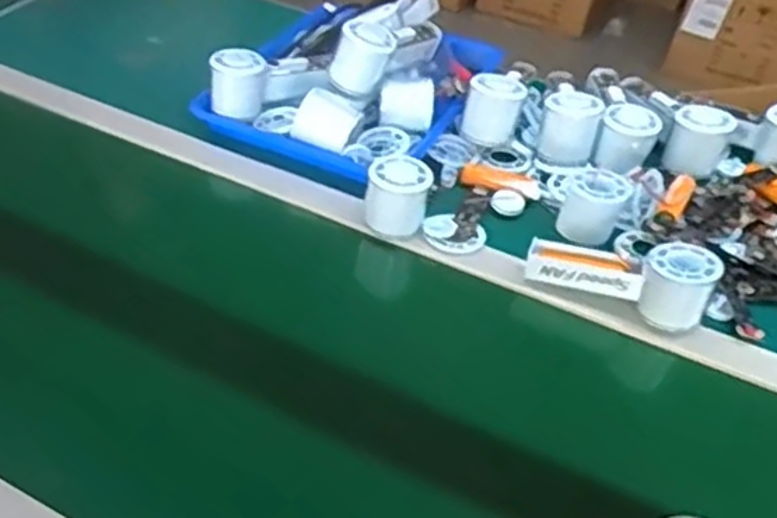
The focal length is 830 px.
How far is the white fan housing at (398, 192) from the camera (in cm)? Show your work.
Endpoints: (398, 154), (398, 240)
Real size ≈ 8.0 cm
Size in the image = 240 − 154 = 86 px
Distance = focal length × real size / size in the image = 830 × 8.0 / 86 = 77.2 cm
